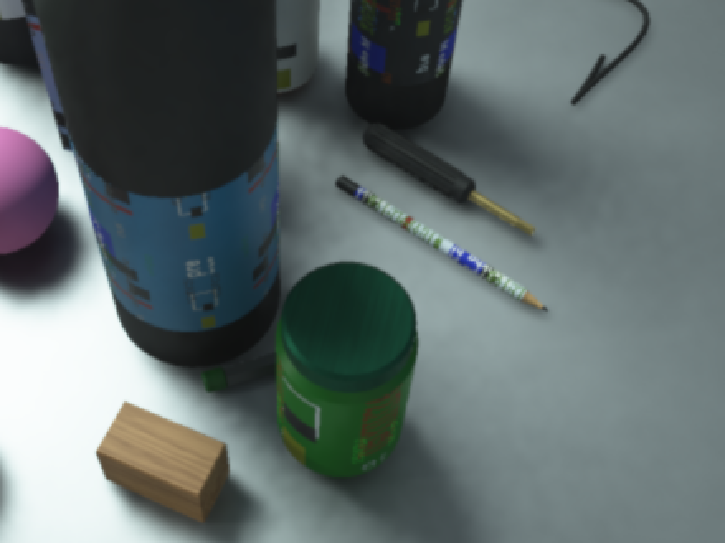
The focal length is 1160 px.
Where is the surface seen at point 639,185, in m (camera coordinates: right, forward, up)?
(0.156, 0.663, 0.049)

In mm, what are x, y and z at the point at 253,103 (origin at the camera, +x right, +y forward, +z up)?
(-41, 435, 64)

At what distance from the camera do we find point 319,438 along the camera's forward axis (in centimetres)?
52.2

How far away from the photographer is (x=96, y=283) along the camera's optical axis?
612mm

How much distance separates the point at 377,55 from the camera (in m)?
0.623

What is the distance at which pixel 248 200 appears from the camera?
48.4 cm

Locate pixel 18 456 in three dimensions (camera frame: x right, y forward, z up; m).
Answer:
(-0.168, 0.561, -0.090)

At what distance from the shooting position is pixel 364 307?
48.7cm

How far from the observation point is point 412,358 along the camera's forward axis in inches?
19.55

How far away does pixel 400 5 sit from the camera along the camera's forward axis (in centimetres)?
58.6

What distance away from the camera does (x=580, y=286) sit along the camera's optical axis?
0.627m

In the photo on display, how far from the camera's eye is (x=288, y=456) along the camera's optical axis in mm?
569
